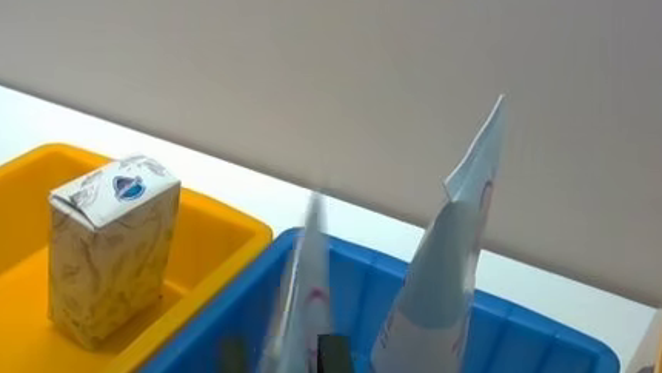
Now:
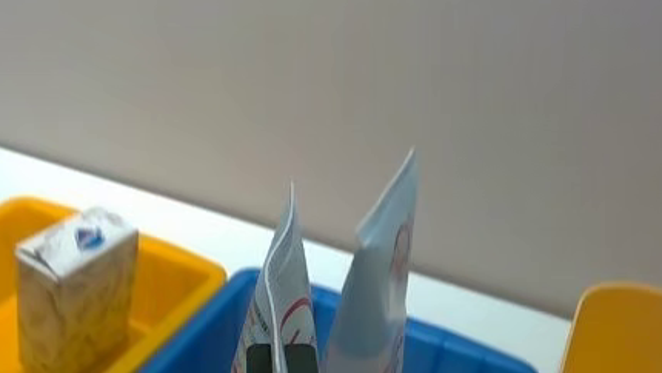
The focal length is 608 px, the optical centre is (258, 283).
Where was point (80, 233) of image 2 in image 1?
[119, 181]
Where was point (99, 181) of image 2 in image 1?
[132, 134]
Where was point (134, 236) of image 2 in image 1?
[176, 188]
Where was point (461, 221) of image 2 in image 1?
[522, 189]
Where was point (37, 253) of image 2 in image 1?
[72, 200]
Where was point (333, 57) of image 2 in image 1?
[394, 4]
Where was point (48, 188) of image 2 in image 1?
[79, 140]
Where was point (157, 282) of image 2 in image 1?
[197, 240]
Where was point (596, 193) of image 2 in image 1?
out of view
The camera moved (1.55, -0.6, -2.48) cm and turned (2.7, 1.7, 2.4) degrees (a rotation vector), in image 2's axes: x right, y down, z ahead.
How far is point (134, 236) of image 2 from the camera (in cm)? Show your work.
Same point in image 1: (176, 188)
Lens distortion: small
With the camera's turn undone = (176, 188) rotated by (-2.7, -1.7, -2.4) degrees = (155, 221)
Disparity in x = 155 - 134 = 21 px
Pixels from centre = 155 - 258 = -103 px
Depth = (focal length * move right - pixels from centre * move ahead) / disparity = (608 * 1.55 - (-103) * (-2.48)) / 21 = (942.4 - 255.44) / 21 = 686.96 / 21 = 32.7 cm
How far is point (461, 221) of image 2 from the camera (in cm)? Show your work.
Same point in image 1: (522, 189)
Lens distortion: small
With the camera's turn undone = (522, 189) rotated by (-2.7, -1.7, -2.4) degrees = (496, 209)
Disparity in x = 496 - 461 = 35 px
Pixels from centre = 496 - 258 = 238 px
Depth = (focal length * move right - pixels from centre * move ahead) / disparity = (608 * 1.55 - 238 * (-2.48)) / 35 = (942.4 - (-590.24)) / 35 = 1532.64 / 35 = 43.8 cm
